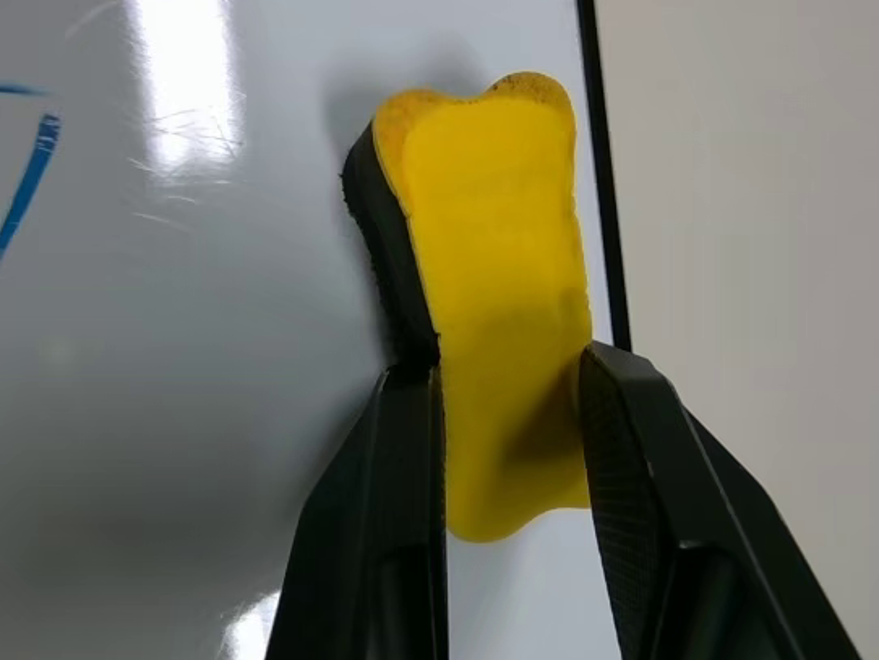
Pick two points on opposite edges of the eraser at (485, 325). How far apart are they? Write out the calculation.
Actual span ~ 6.6 cm
Edge pixels: (450, 98), (517, 529)
Apparent span = sqrt((517 - 450)**2 + (529 - 98)**2) = 436 px
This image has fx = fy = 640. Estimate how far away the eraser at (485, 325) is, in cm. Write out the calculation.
Distance = focal length * actual span / apparent span = 640 * 6.6 / 436 = 9.7 cm
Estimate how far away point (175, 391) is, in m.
0.088
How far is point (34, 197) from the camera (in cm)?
7.9
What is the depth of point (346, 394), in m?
0.102
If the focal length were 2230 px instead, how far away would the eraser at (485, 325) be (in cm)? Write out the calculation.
Distance = focal length * actual span / apparent span = 2230 * 6.6 / 436 = 33.8 cm
